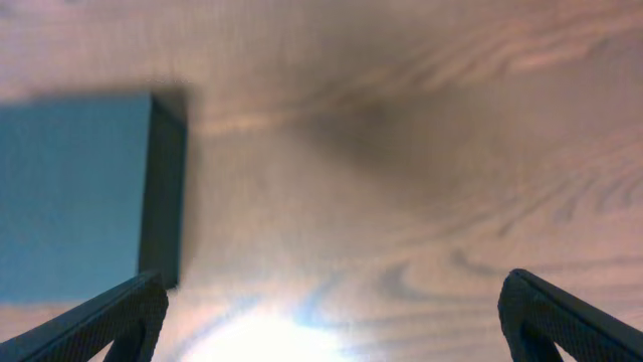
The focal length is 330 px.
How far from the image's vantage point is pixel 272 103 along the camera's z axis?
0.383m

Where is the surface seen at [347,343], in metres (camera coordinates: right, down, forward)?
(0.028, 0.162, 0.322)

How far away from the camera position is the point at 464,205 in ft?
1.141

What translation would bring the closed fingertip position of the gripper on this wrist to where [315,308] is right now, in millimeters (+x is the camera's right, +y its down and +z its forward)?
(-2, 96, 236)

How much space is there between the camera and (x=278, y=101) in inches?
15.10

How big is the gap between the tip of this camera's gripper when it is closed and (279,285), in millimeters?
256

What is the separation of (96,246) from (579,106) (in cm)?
51.2

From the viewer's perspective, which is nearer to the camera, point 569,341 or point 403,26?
point 569,341

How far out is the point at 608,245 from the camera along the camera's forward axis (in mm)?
333

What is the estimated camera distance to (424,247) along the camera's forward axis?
34.0 cm

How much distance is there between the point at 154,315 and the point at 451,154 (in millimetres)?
343

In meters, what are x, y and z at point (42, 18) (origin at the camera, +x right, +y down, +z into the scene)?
(-0.359, -0.209, 0.422)

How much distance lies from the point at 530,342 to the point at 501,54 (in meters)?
0.397

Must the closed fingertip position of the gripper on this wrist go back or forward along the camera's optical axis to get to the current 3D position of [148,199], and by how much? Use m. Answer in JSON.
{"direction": "forward", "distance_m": 0.194}

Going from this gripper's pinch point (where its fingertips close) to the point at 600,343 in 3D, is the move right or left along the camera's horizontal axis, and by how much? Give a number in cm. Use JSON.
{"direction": "right", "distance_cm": 5.2}

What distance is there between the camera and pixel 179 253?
347mm

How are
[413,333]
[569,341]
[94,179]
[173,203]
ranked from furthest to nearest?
[173,203], [413,333], [94,179], [569,341]

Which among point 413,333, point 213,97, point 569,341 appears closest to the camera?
point 569,341

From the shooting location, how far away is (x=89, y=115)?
29.6 cm

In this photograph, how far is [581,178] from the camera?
34.9cm

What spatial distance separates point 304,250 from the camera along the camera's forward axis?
344 mm

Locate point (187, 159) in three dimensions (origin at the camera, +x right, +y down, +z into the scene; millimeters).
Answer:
(-150, -23, 372)

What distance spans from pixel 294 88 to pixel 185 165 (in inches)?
6.07

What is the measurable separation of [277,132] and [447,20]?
25.1cm

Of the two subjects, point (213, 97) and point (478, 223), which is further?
point (213, 97)

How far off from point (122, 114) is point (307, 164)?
18.6 cm

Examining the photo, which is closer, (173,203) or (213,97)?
(173,203)
